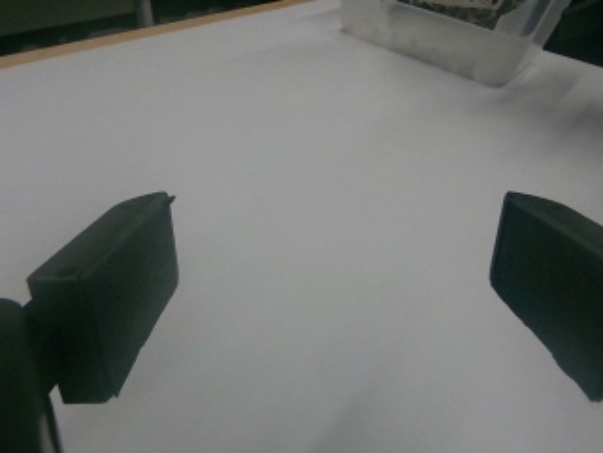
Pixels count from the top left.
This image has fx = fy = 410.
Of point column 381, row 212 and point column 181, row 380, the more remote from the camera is point column 381, row 212.
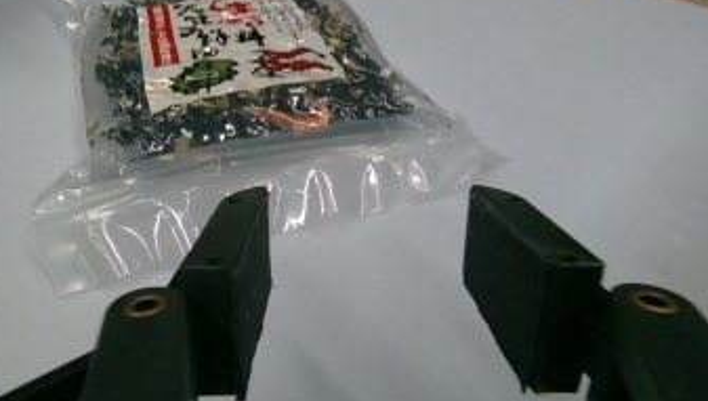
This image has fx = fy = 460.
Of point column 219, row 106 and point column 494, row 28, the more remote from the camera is point column 494, row 28.
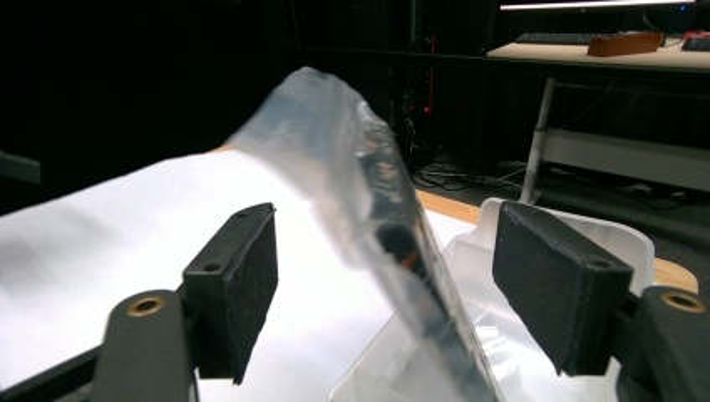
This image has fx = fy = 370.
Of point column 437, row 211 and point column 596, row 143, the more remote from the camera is point column 596, row 143.
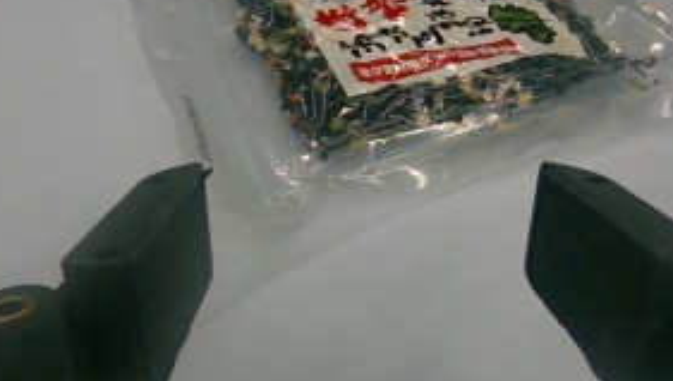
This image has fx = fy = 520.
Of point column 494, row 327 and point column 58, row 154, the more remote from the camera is point column 58, row 154.
